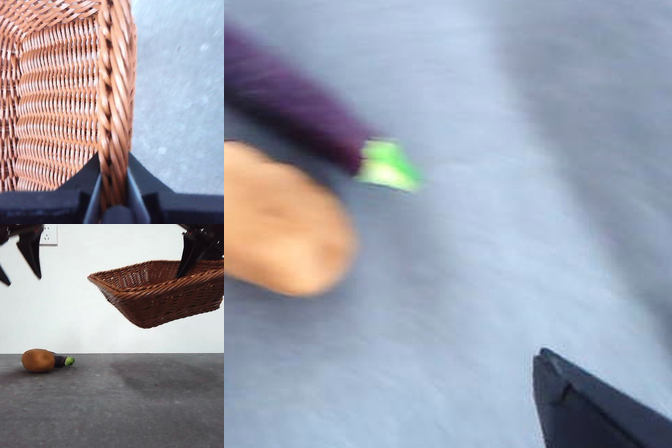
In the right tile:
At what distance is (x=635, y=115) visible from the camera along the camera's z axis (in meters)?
0.438

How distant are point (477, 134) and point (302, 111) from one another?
0.117 meters

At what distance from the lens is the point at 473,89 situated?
0.419m

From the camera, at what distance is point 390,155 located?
1.163ft

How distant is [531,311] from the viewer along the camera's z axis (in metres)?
0.364

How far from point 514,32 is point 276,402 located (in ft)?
0.960

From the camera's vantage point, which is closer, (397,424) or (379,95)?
(397,424)

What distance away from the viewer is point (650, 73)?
456 millimetres

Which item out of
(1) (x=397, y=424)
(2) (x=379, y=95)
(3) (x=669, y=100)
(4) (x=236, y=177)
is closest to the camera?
(4) (x=236, y=177)

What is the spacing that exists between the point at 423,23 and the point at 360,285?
0.193 meters

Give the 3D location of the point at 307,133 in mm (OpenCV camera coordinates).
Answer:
(-78, -50, 344)

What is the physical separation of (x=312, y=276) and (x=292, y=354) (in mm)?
48

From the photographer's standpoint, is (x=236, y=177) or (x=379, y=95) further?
(x=379, y=95)

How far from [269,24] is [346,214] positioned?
14.2 cm

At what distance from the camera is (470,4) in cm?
44.8

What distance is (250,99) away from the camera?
0.343 meters

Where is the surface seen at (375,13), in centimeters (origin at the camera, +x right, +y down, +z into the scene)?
(-4.9, -14.2, 42.6)

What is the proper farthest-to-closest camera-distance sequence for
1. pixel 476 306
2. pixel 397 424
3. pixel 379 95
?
pixel 379 95 > pixel 476 306 > pixel 397 424

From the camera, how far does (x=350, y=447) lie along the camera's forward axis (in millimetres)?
310

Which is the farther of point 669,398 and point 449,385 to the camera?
point 669,398

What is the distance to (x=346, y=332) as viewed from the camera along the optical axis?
0.334m

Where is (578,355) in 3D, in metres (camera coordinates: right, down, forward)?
(0.072, 0.074, 0.360)

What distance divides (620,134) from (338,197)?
19.1 cm
